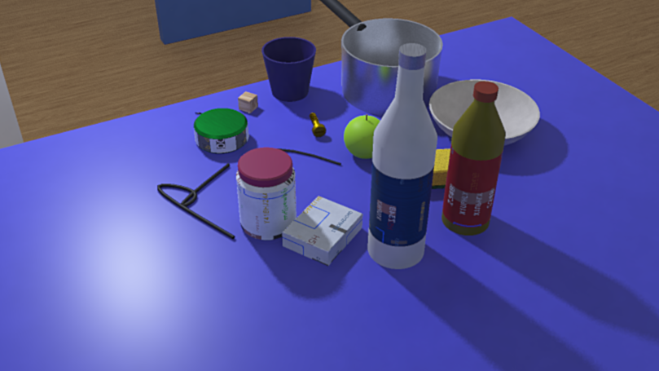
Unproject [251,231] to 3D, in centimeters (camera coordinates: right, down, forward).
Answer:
(-10.6, 6.3, 103.3)

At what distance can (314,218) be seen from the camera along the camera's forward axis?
1.04m

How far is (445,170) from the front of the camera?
3.651 feet

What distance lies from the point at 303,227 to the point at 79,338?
313 millimetres

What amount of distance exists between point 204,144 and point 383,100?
0.30m

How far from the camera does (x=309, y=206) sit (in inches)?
41.60

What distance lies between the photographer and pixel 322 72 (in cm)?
139.0

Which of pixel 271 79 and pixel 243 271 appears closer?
pixel 243 271

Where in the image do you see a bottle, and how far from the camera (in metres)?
(474, 164), 0.976 metres

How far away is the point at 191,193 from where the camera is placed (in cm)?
111.0

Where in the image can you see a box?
[322, 230]

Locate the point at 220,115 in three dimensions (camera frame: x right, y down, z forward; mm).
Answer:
(-173, -111, 1217)

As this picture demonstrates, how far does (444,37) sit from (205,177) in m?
0.61

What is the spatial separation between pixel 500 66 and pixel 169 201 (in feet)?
2.21

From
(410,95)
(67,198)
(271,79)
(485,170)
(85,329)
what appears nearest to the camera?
(410,95)

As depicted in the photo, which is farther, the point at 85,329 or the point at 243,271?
the point at 243,271

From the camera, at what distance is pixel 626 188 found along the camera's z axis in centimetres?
113.5

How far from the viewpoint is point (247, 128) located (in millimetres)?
1205

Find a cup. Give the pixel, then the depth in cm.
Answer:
(289,75), 127.1 cm

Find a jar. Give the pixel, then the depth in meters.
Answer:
(265, 192), 0.983 meters

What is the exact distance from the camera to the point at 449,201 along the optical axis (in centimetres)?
103.7
